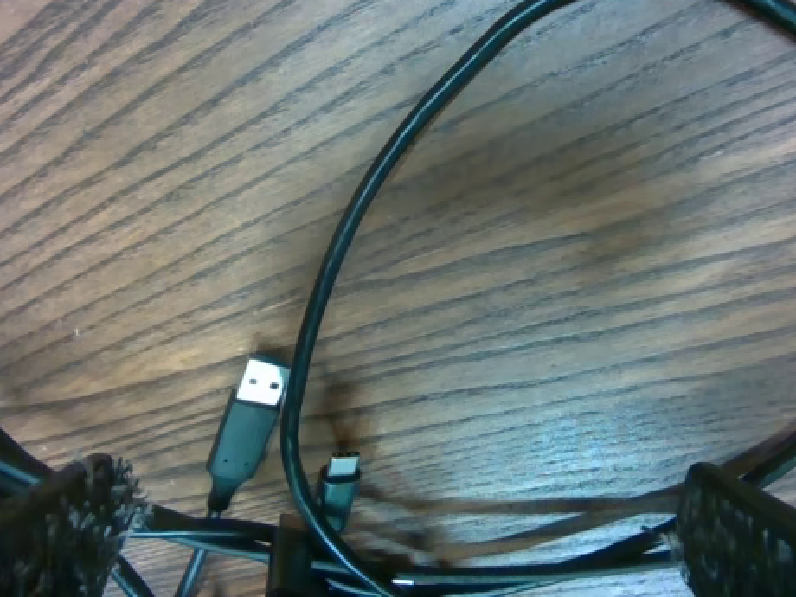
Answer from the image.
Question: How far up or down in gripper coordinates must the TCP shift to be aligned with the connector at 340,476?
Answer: down 4.5 cm

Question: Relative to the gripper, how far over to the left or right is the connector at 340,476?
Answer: left 2.0 cm

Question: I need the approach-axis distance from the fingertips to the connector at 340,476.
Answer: 5.0 cm

